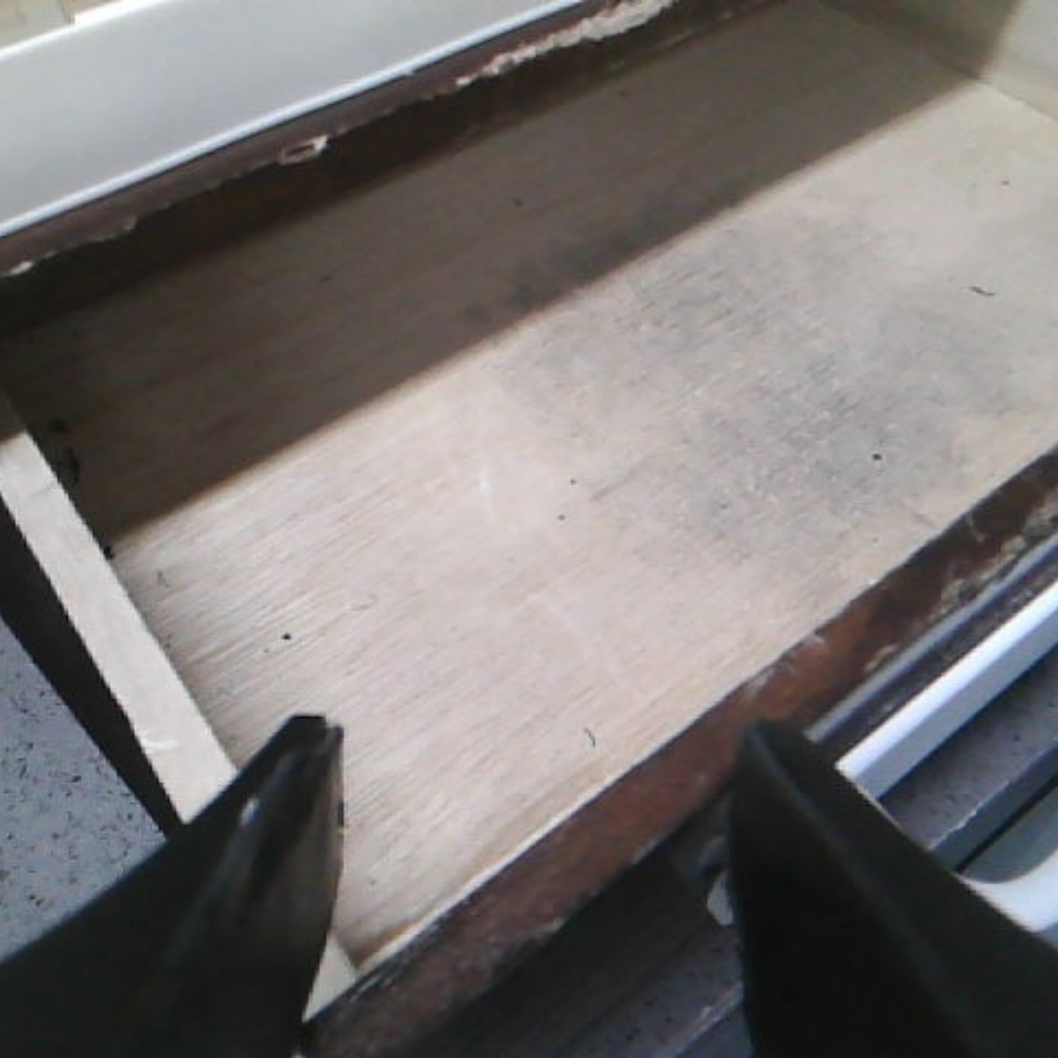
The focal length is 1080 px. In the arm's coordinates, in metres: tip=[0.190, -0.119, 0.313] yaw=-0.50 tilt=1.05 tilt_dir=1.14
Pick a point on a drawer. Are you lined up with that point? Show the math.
Drawer: at (543, 452)
Spot straight below the gripper: (542, 846)
Error right in the picture ~ -0.005 m
Error up in the picture ~ 0.125 m
Picture right, in the arm's axes = (cos(yaw), sin(yaw)) = (cos(-0.50), sin(-0.50)) = (0.878, -0.479)
Picture up, in the arm's axes = (-sin(yaw), cos(yaw)) = (0.479, 0.878)
Move = error right * picture right + error up * picture up = -0.005 * (0.878, -0.479) + 0.125 * (0.479, 0.878) = (0.055, 0.112) m
Target = tip + move = (0.190, -0.119) + (0.055, 0.112) = (0.245, -0.007) m
Distance to move = sqrt(0.055**2 + 0.112**2) = 0.125 m
Lined up (within 0.02 m)? 0.125 >= 0.02, so no
